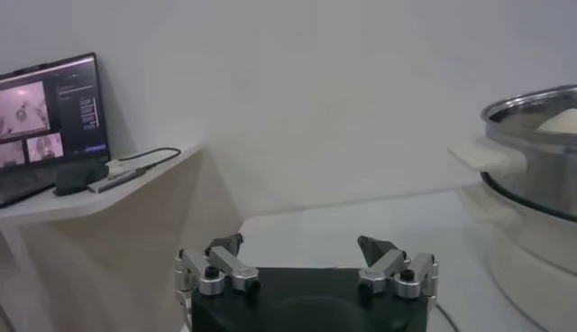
The real-world distance between the point at (300, 201) and the point at (20, 231) is approximately 0.873 m.
The point at (300, 201) sits 0.701 m from the camera.
In this image, the depth of the point at (252, 75) is roughly 0.652 m.
The distance from the camera to the point at (72, 295) comes out to 0.927 m.
Relative to the camera, the point at (377, 99) is deeper than the point at (563, 257) by 0.359 m.
The front-to-back separation from the point at (89, 69) back to the point at (20, 231) is 0.193 m.
